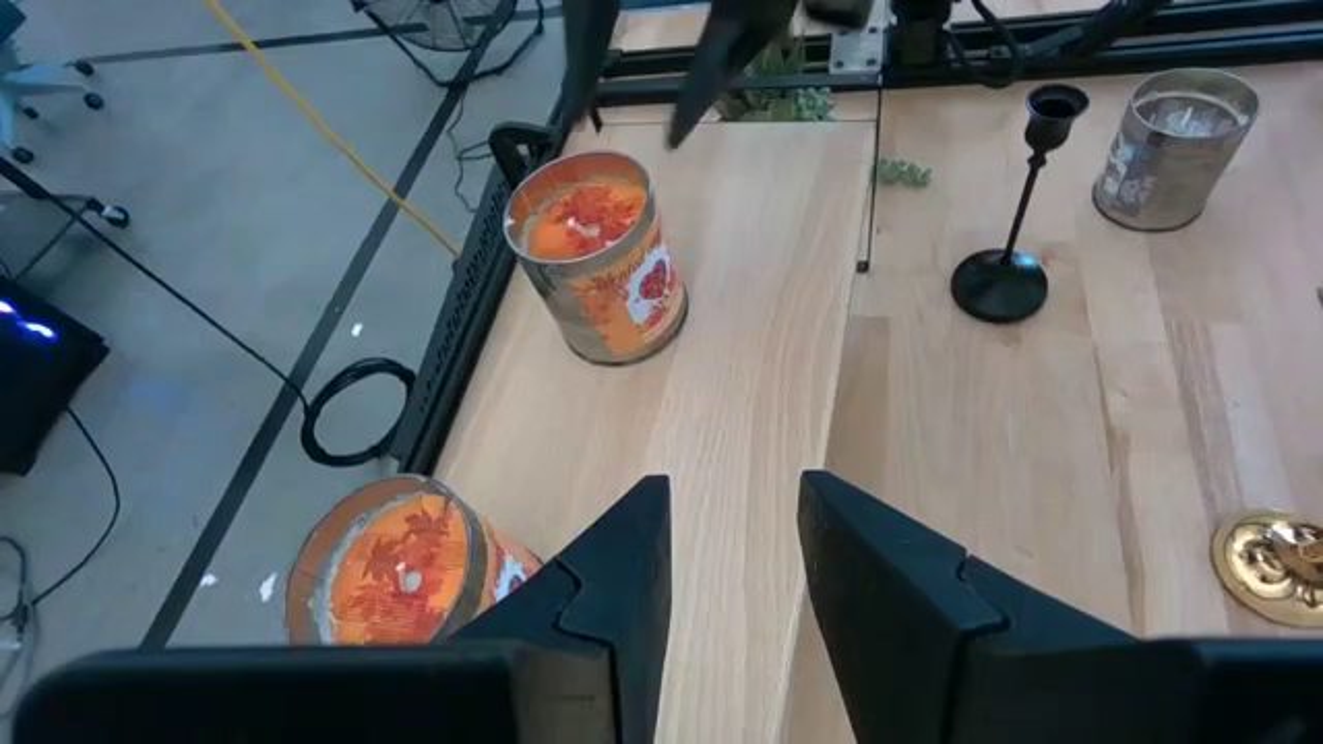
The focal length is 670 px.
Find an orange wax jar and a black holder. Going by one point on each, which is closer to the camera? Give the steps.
Orange wax jar: at (581, 213), depth ≈ 33.0 cm
Black holder: at (999, 280), depth ≈ 51.4 cm
Comparison: 33.0 < 51.4
Closer to the camera: orange wax jar
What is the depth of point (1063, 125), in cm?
38.2
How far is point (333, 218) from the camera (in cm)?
218.4
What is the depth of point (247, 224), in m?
2.269
